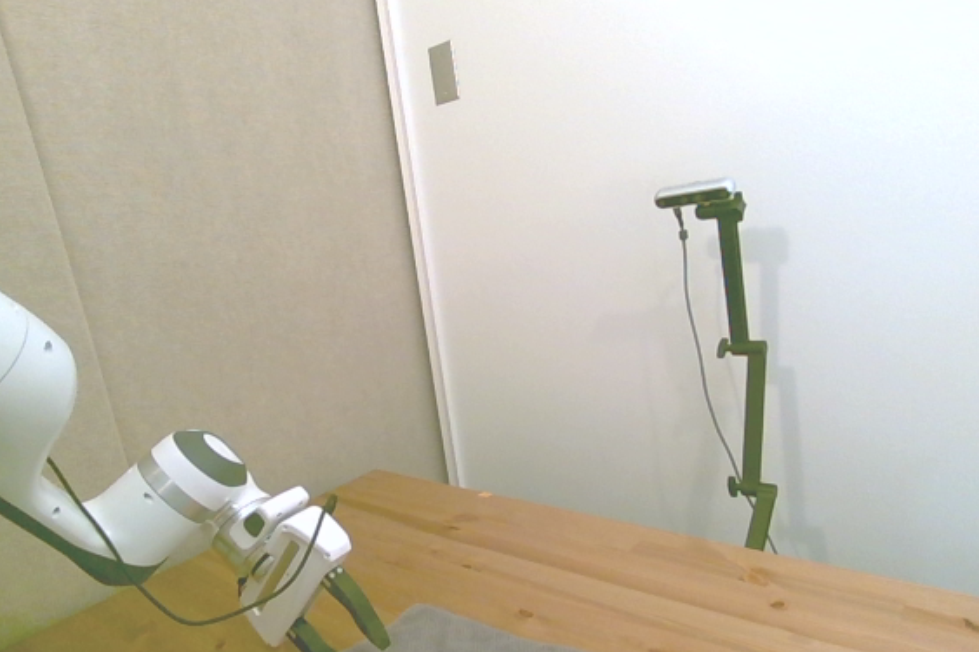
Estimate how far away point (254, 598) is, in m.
0.824
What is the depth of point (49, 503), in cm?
62.3
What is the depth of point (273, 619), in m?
0.810
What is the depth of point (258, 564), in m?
0.777
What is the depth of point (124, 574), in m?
0.699
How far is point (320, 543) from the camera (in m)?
0.728
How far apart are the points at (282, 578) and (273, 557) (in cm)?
2.6
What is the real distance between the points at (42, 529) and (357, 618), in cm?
31.3
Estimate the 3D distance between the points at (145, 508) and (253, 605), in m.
0.202
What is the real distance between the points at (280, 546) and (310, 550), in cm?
4.7
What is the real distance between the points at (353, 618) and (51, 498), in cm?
31.6
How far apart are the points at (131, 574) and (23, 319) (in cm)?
30.2
